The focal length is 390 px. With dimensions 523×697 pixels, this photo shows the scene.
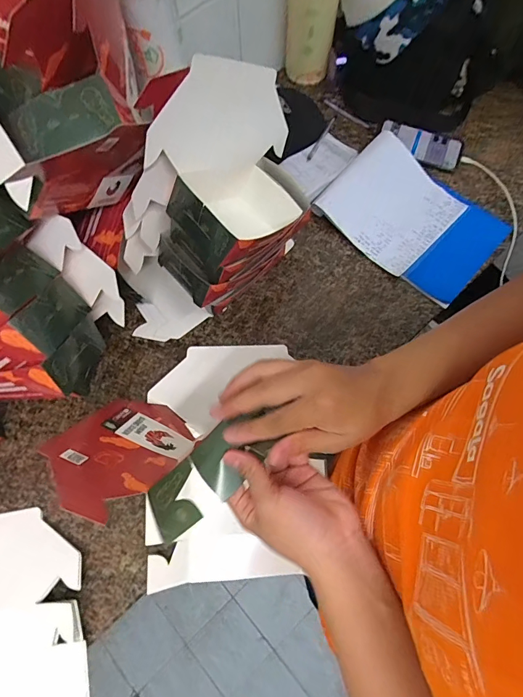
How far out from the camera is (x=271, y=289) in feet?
2.29

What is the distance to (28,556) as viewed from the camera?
569 mm

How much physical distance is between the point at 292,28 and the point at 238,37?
0.12 metres

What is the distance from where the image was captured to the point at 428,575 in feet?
0.91

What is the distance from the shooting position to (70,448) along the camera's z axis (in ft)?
1.42

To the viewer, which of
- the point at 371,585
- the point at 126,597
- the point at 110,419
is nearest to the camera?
the point at 371,585

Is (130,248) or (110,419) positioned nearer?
(110,419)

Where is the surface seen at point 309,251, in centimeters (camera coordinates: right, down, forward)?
(8.9, -18.0, 72.5)

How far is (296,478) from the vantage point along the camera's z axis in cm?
37.2

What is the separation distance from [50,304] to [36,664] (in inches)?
19.13

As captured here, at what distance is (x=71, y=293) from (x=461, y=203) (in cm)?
69.3

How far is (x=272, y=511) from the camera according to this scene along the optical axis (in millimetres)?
326

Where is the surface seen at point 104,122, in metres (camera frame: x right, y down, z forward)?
(-0.164, -0.236, 0.409)

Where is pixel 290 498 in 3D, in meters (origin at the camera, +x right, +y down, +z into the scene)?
(0.025, 0.128, 0.334)

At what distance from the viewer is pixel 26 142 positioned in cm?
41.8

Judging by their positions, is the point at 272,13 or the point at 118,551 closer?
the point at 118,551

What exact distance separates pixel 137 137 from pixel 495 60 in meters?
0.72

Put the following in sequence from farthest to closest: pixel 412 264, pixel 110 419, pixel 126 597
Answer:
1. pixel 412 264
2. pixel 126 597
3. pixel 110 419

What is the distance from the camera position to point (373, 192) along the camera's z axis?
0.72 m

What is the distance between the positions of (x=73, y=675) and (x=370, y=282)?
0.73 m

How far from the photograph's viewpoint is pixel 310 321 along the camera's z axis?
2.226ft

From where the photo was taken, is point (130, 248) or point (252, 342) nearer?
point (130, 248)

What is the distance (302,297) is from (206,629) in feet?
3.80
